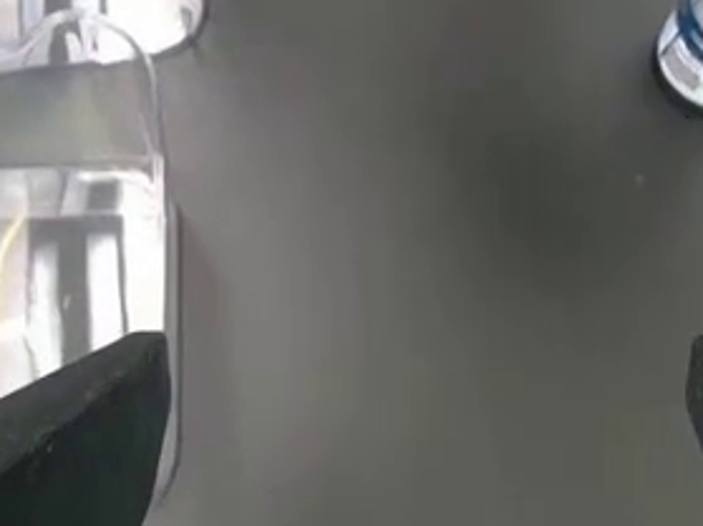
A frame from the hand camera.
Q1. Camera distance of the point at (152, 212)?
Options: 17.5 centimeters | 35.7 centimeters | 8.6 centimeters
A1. 35.7 centimeters

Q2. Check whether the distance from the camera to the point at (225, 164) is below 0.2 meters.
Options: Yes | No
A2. No

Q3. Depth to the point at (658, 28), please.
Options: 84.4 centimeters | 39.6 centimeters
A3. 39.6 centimeters

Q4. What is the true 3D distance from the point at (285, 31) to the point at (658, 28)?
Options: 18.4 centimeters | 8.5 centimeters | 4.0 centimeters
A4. 18.4 centimeters

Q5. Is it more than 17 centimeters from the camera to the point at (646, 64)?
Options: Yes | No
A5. Yes

